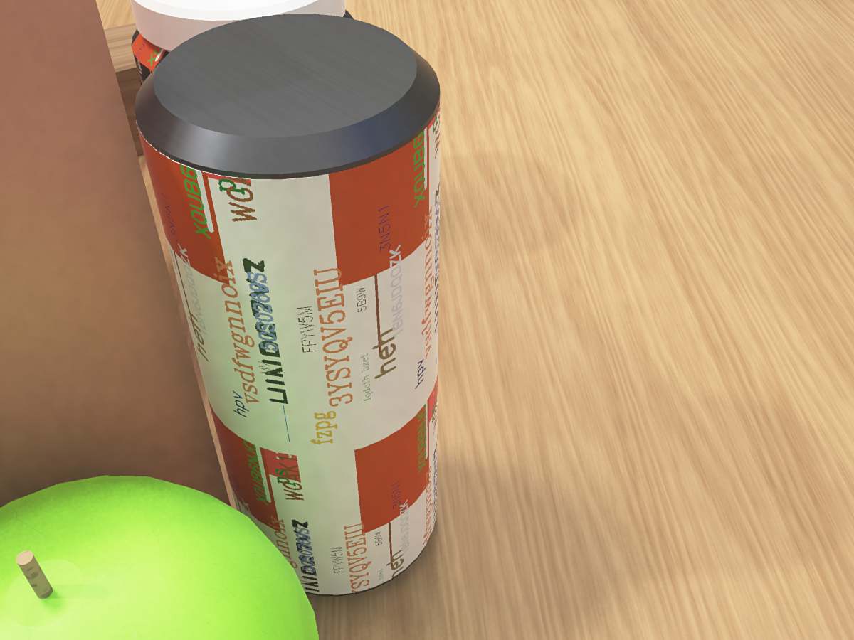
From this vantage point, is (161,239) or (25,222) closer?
(25,222)

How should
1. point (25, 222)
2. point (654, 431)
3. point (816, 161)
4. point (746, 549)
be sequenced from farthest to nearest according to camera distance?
point (816, 161) > point (654, 431) > point (746, 549) > point (25, 222)

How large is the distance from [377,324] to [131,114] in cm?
24.7

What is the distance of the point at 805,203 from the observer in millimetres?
350

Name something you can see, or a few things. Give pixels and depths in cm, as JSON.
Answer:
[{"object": "can", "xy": [309, 278], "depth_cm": 14.8}]

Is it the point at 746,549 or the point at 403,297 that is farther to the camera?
the point at 746,549

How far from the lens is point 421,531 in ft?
0.726

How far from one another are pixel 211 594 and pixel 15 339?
6.0 cm

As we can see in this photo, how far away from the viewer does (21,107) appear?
0.138 m

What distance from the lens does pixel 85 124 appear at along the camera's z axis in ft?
0.477

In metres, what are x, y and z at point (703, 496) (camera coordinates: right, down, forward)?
(0.078, 0.050, 0.246)

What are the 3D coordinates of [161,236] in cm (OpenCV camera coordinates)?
(-10.2, -3.2, 33.5)

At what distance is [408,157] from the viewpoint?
14.3cm

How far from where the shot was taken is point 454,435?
0.860 feet

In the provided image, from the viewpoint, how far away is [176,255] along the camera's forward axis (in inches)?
6.22

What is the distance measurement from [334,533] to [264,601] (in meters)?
0.047

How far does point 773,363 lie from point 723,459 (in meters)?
0.047

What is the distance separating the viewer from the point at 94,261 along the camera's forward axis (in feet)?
0.530
